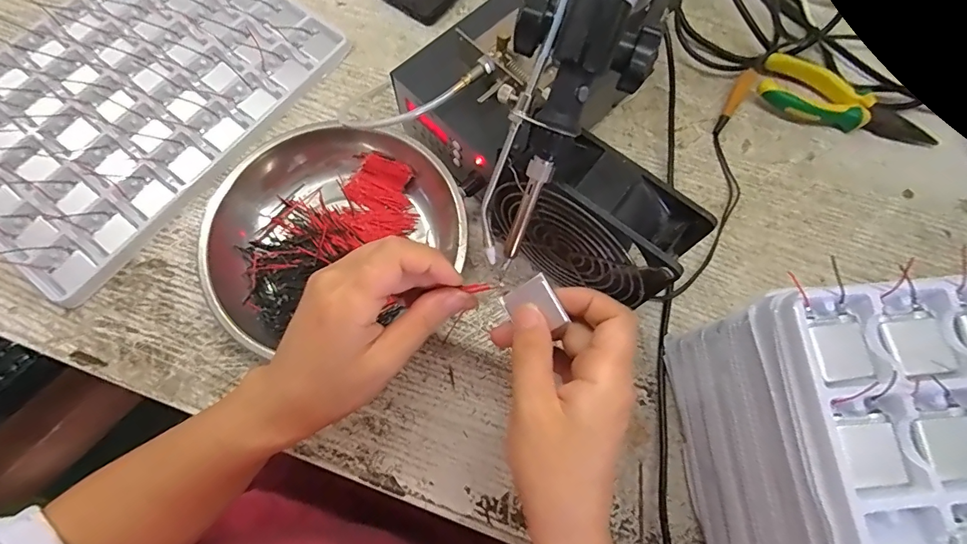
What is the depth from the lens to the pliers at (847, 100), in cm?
39.4
